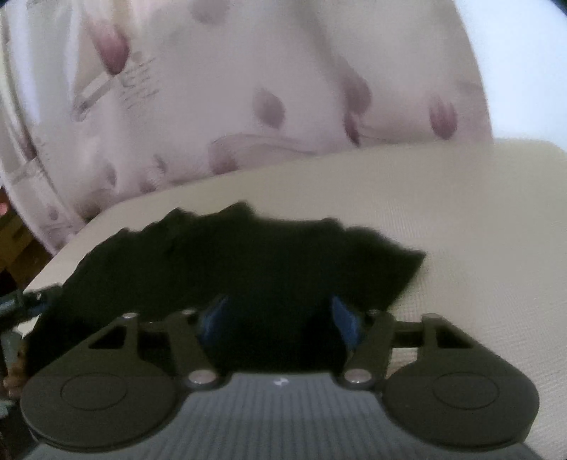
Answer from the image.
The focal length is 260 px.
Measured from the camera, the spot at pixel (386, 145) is 15.9 inches away.
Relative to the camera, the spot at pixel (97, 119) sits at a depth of 21.0 inches.
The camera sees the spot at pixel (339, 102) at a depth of 15.7 inches.
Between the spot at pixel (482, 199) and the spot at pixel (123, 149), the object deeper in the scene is the spot at pixel (123, 149).
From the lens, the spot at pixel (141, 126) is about 20.2 inches away.
